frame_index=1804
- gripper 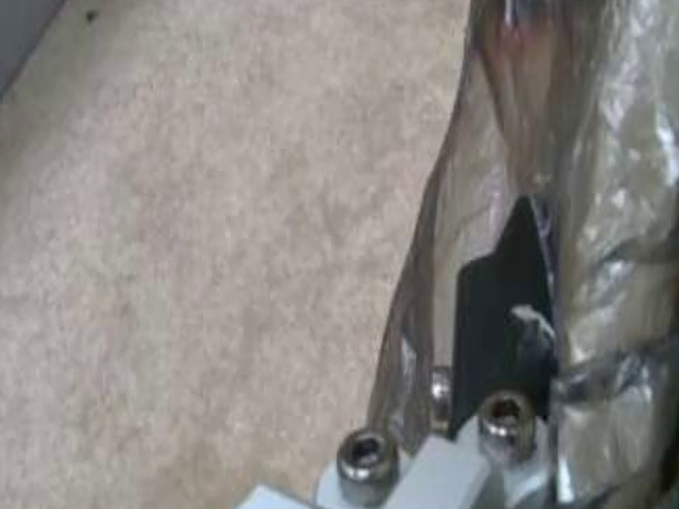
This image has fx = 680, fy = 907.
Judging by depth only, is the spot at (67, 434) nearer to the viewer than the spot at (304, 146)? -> yes
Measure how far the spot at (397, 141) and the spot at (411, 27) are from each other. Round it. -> 0.10 m
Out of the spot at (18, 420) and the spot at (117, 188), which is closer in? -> the spot at (18, 420)
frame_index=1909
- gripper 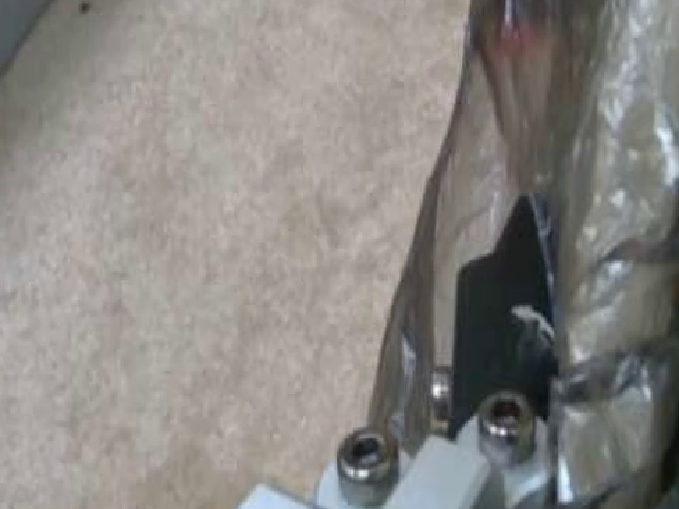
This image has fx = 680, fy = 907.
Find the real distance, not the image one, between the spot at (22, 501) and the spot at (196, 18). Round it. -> 0.33 m
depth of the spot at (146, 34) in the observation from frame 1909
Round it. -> 0.64 m
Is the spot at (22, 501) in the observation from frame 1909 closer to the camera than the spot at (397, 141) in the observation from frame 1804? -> yes
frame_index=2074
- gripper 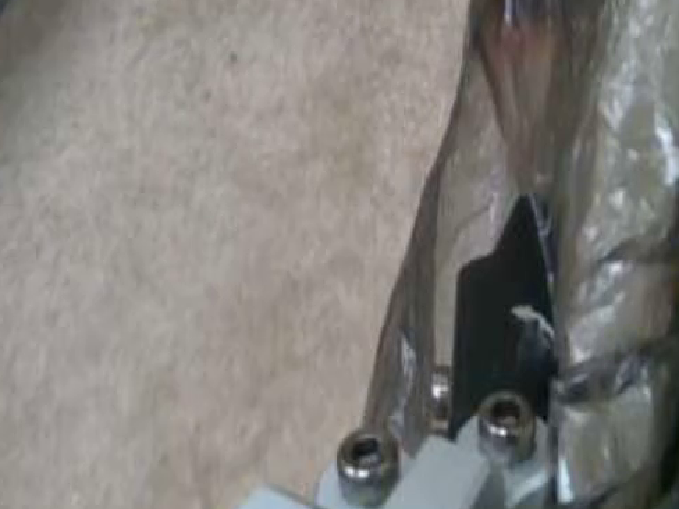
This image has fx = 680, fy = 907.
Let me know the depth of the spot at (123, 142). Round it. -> 0.58 m
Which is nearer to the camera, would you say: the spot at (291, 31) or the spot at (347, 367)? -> the spot at (347, 367)
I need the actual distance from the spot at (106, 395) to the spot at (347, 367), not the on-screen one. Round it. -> 0.16 m
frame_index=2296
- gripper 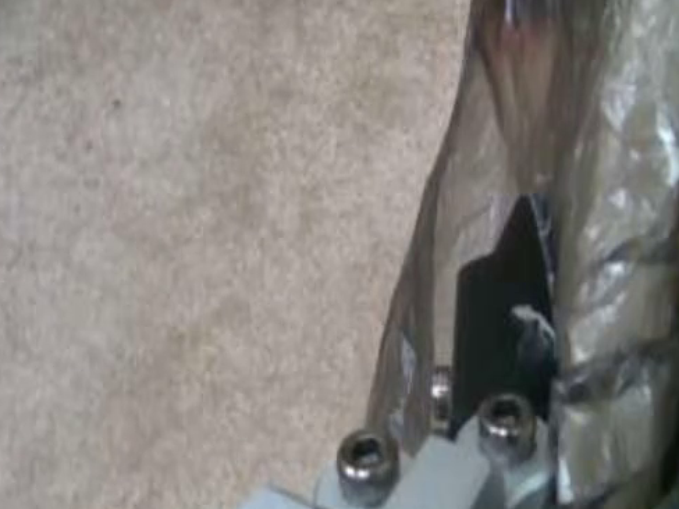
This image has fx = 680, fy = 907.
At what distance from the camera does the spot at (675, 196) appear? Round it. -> 0.08 m
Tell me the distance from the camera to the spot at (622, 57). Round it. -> 0.09 m
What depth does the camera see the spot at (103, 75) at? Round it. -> 0.62 m
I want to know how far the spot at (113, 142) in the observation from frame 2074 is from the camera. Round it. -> 0.58 m
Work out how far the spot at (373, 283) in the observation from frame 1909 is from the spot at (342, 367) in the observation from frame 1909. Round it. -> 0.05 m
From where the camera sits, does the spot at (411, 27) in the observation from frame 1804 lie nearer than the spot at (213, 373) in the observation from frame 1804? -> no
